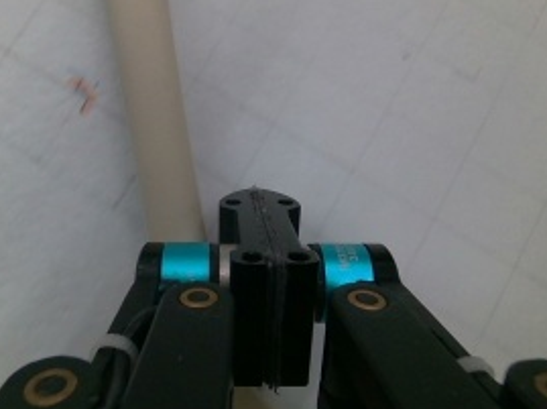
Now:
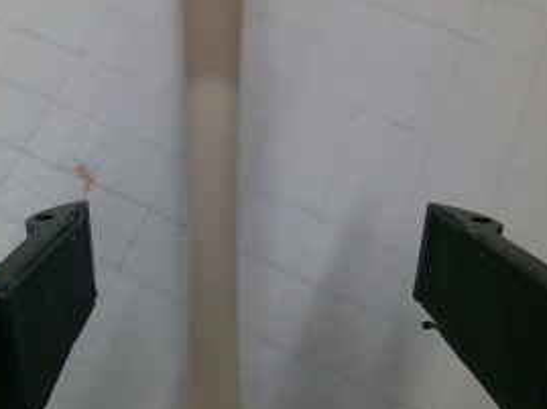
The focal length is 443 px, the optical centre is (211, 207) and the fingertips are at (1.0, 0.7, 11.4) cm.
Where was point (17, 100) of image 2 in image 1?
out of view
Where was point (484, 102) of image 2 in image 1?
out of view
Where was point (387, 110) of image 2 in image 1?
[450, 54]
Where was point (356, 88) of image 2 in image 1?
[417, 22]
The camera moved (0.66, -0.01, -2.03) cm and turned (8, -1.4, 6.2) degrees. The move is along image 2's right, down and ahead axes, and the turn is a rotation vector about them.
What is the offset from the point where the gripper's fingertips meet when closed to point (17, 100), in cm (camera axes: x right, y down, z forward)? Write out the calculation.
Same point in image 1: out of view, so can't triangulate
Depth by eye ≈ 14.9 cm
Right of the camera = (x − centre x) × depth ÷ focal length = (17 − 211) × 14.9 ÷ 443 = -6.5 cm
Down from the camera = (y − centre y) × depth ÷ focal length = (100 − 207) × 14.9 ÷ 443 = -3.6 cm
Offset = (right, down, depth) − fingertips = (-6.5, -3.6, 14.9) − (1.0, 0.7, 11.4) = (-7.5, -4.3, 3.5) cm
Is that point where the fingertips would close? no
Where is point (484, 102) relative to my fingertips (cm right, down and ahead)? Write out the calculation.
Same point in image 1: out of view, so can't triangulate
Depth by eye ≈ 14.3 cm
Right of the camera = (x − centre x) × depth ÷ focal length = (484 − 211) × 14.3 ÷ 443 = 8.8 cm
Down from the camera = (y − centre y) × depth ÷ focal length = (102 − 207) × 14.3 ÷ 443 = -3.4 cm
Offset = (right, down, depth) − fingertips = (8.8, -3.4, 14.3) − (1.0, 0.7, 11.4) = (7.8, -4.1, 2.9) cm
Is that point where the fingertips would close? no
